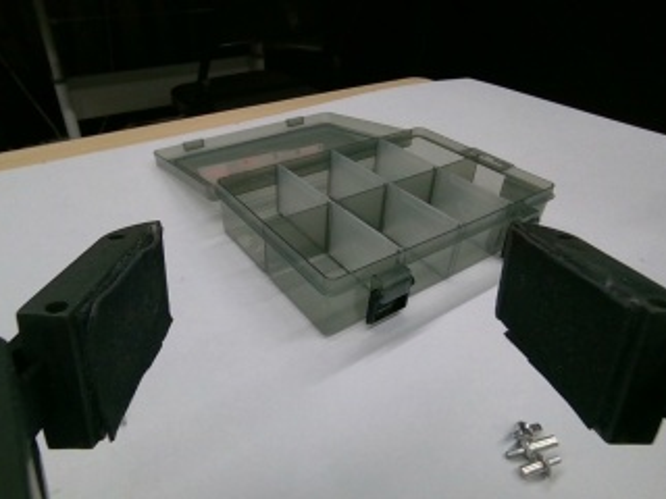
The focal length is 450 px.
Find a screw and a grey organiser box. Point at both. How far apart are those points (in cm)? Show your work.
Screw: at (538, 470), depth ≈ 18.6 cm
Grey organiser box: at (371, 206), depth ≈ 30.8 cm
Difference across the image ≈ 13.2 cm
Depth difference = 30.8 - 18.6 = 12.2 cm
Total distance = √(difference across the image² + depth difference²) = √(13.2² + 12.2²) = 18.0 cm
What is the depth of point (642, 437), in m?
0.076
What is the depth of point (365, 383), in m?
0.222
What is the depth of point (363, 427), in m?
0.202
